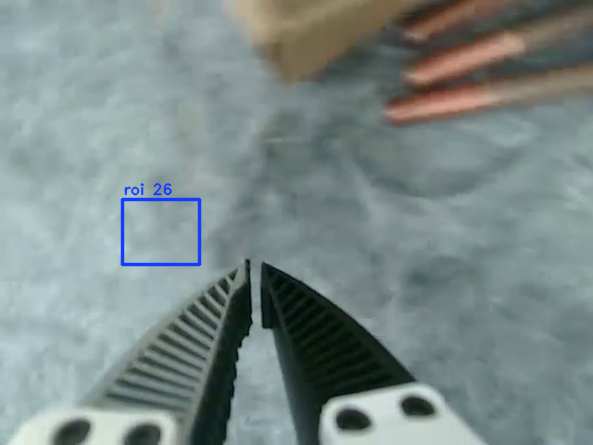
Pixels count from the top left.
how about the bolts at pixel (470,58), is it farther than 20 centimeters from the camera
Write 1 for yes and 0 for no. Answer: 0
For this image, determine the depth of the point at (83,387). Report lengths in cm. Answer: 16.3
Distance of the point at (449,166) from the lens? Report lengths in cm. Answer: 13.6
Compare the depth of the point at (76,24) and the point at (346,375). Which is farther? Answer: point at (76,24)
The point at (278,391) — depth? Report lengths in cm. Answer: 15.2
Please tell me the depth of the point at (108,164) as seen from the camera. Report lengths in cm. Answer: 15.2
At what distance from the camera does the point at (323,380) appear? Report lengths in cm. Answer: 8.6
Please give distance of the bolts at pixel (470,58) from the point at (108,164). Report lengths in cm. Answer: 12.5
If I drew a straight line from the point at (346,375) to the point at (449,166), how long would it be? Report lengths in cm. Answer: 8.0
